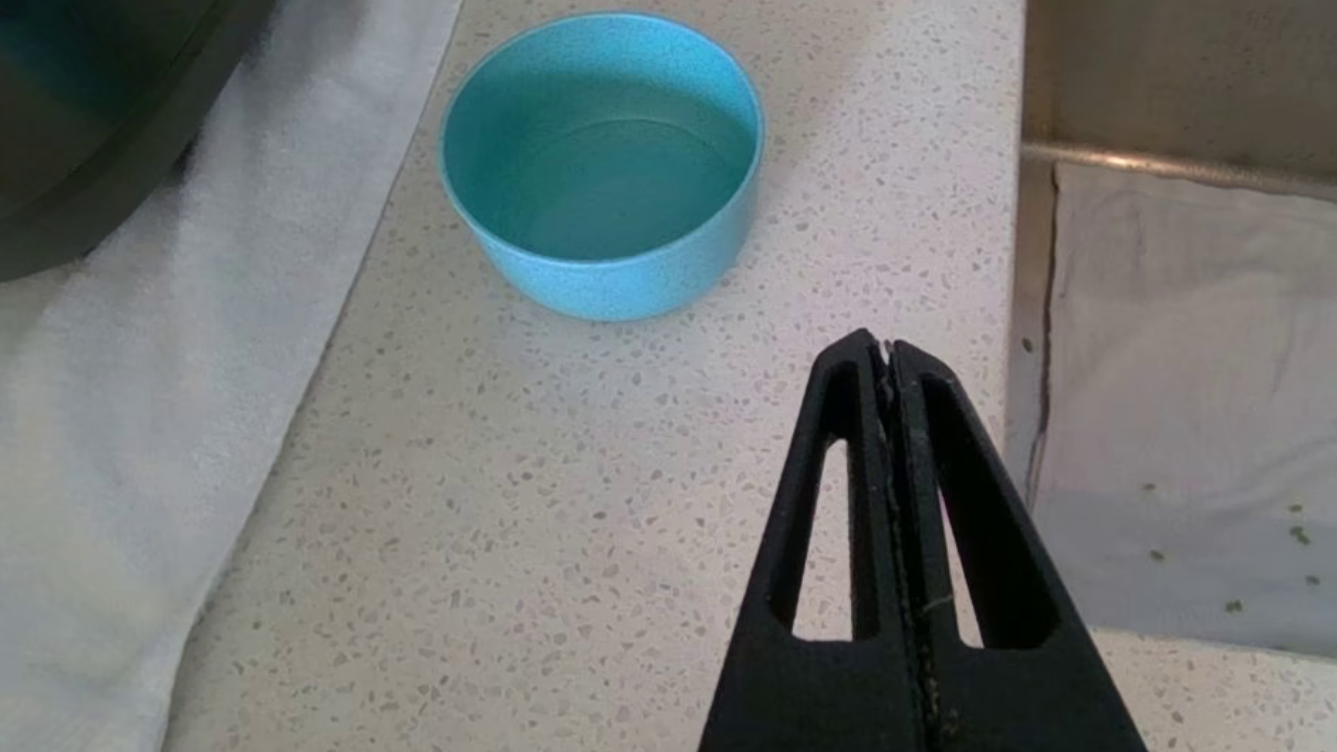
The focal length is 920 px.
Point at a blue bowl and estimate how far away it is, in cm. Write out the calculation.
Position in the image: (603, 161)
Endpoints: (573, 316), (623, 13)
Size in the image = sqrt((623 - 573)**2 + (316 - 13)**2) = 307 px
Physical size ~ 10.6 cm
Depth = focal length * physical size / size in the image = 920 * 10.6 / 307 = 31.8 cm
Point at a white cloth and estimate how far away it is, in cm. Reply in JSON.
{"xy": [40, 420], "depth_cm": 31.7}
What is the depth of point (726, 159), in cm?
34.9
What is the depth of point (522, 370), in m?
0.331
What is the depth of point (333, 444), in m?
0.320
